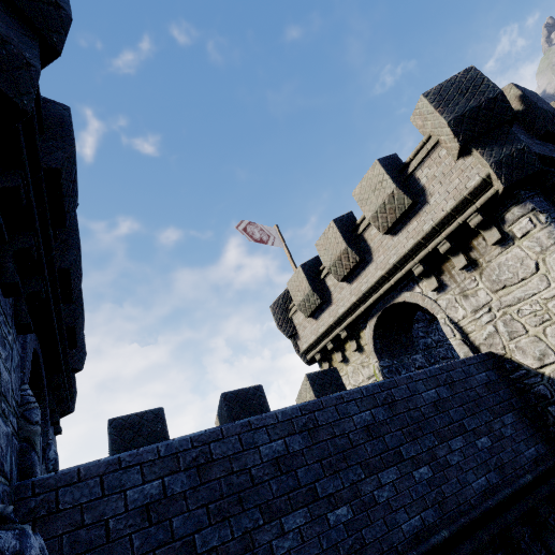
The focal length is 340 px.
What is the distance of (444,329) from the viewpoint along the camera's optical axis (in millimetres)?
9696

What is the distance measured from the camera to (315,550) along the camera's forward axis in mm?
4472

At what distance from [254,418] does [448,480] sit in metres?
3.73

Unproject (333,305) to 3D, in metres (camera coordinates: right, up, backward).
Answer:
(2.12, -1.13, -13.22)

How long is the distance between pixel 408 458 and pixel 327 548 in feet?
7.16

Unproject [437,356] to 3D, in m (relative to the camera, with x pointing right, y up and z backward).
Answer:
(7.29, -3.70, -15.80)

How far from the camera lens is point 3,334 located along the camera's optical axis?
12.9 feet

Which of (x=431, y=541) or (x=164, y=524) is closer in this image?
(x=164, y=524)

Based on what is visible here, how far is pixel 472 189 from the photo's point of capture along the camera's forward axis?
341 inches

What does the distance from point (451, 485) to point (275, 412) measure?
347 centimetres

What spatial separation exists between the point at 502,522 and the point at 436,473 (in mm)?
1485

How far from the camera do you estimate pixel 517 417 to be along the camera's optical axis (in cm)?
772

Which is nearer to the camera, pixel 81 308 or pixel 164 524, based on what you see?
pixel 164 524

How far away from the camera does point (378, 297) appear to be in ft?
37.6

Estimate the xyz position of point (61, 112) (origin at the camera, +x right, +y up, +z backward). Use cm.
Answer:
(-385, 291, -618)

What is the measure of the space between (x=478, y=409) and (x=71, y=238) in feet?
31.7

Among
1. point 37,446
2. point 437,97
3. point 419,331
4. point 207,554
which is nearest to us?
point 207,554

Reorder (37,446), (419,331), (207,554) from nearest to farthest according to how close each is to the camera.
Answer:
(207,554)
(37,446)
(419,331)

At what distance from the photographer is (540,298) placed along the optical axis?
26.1ft

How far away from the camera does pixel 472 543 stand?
5519 mm

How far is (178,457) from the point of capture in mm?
4486

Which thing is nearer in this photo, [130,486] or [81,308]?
[130,486]

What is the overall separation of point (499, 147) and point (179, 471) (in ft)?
30.6
